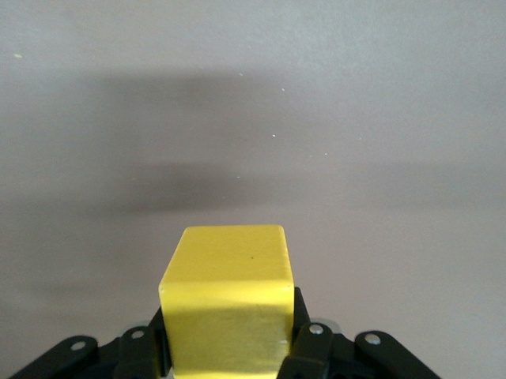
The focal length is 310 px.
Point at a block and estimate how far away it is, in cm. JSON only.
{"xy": [225, 290], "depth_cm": 11.9}
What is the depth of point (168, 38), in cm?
27.6
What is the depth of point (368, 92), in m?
0.293
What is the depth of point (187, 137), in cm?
31.2
